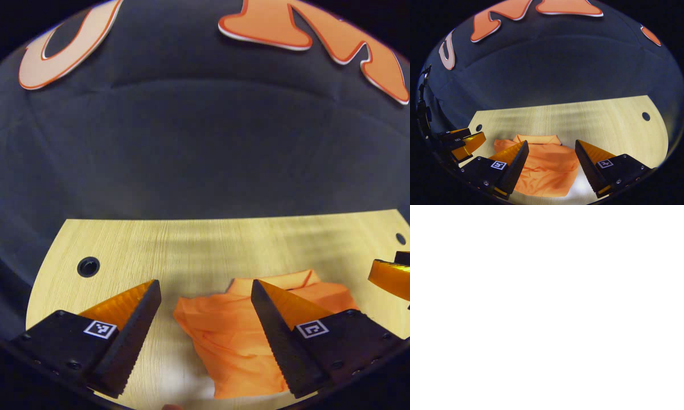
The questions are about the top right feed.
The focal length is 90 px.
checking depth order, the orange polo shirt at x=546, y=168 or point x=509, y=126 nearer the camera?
The orange polo shirt at x=546, y=168
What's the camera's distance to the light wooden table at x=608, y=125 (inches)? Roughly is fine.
About 10 in
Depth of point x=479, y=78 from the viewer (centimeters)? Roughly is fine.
About 29 cm
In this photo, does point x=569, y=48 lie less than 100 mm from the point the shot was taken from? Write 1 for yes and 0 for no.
0
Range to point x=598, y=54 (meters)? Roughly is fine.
About 0.19 m
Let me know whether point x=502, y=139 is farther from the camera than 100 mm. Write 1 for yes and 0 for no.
1
